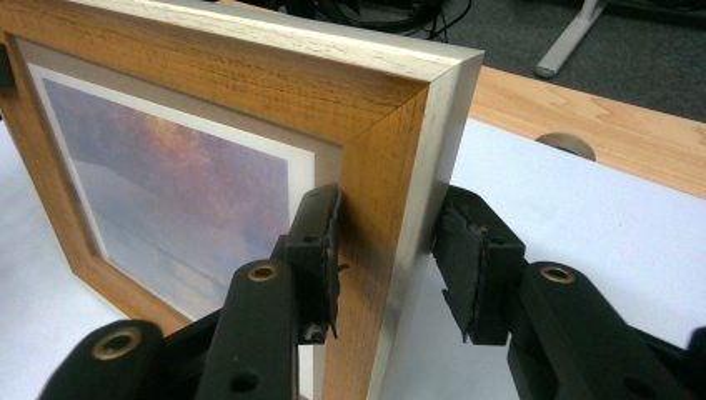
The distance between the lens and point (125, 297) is 23.4 cm.
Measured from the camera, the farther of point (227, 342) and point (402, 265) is point (402, 265).
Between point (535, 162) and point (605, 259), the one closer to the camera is point (605, 259).
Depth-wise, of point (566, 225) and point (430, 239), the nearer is point (430, 239).
